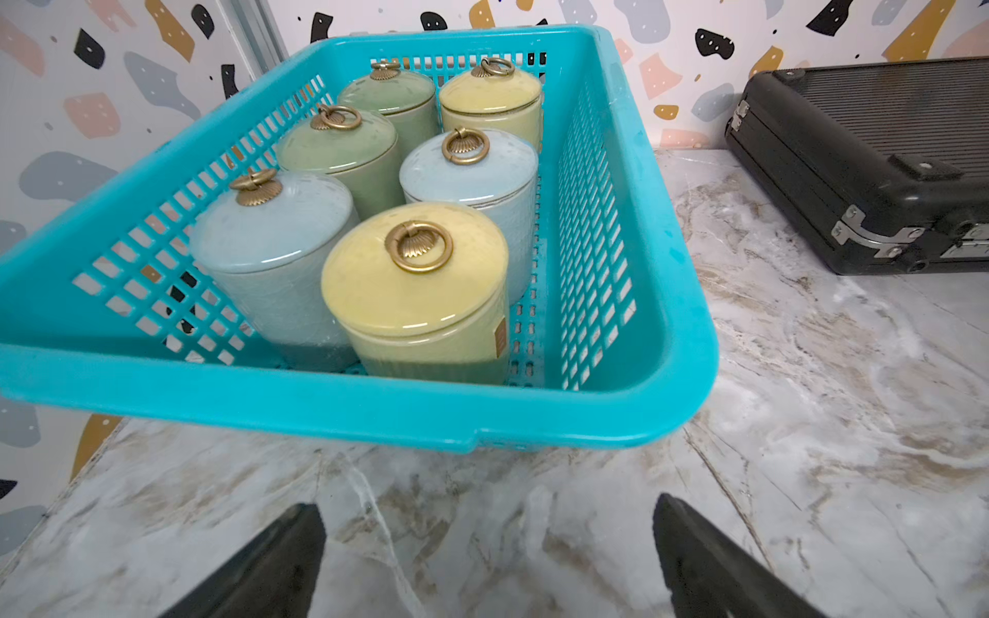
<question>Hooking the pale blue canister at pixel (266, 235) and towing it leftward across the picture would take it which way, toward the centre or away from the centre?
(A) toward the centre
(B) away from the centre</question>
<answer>B</answer>
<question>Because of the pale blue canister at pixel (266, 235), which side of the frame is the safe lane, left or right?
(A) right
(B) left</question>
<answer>A</answer>
